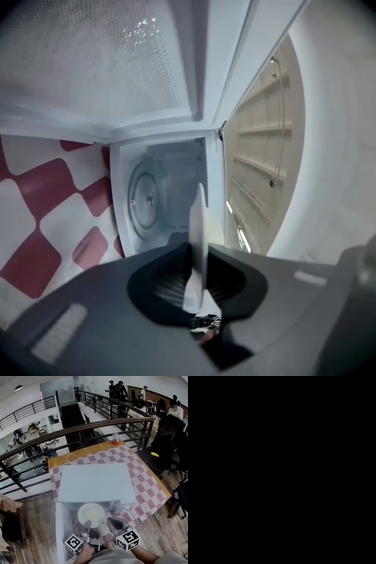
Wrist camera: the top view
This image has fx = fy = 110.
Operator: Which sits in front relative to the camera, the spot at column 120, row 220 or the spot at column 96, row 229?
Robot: the spot at column 96, row 229
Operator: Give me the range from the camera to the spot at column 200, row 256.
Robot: 8.6 cm
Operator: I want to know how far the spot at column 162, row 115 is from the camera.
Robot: 13.6 cm
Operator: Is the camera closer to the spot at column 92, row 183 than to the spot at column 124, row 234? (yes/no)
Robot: yes
